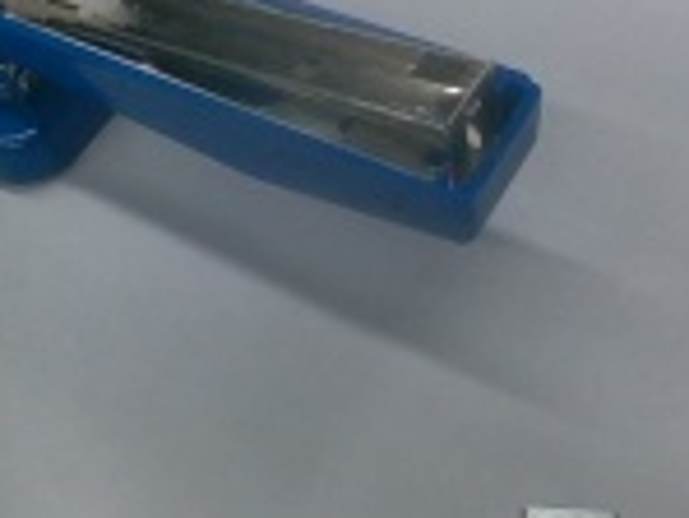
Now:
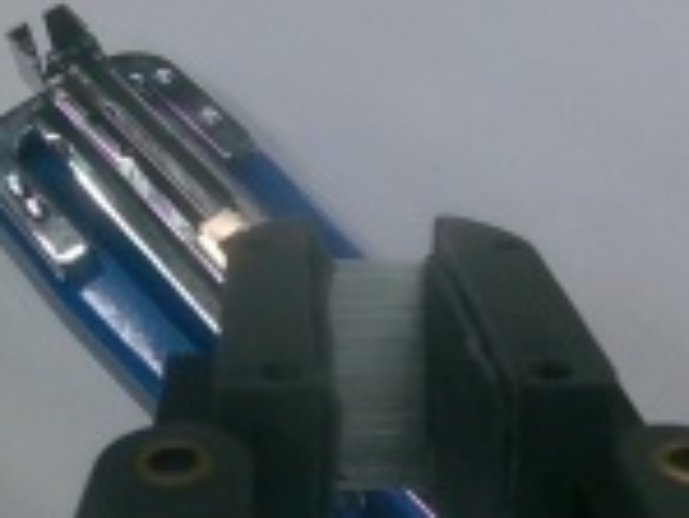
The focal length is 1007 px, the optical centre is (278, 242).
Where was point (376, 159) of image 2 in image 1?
out of view
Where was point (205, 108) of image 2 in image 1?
out of view
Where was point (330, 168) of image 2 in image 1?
out of view
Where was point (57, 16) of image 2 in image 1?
out of view
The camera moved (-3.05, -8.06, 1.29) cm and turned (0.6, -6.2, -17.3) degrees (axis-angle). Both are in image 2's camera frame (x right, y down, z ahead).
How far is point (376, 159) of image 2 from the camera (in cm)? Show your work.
Match in image 1: out of view, so can't triangulate
Depth by eye ≈ 23.8 cm
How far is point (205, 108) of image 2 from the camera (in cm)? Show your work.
Match in image 1: out of view, so can't triangulate
Depth by eye ≈ 22.8 cm
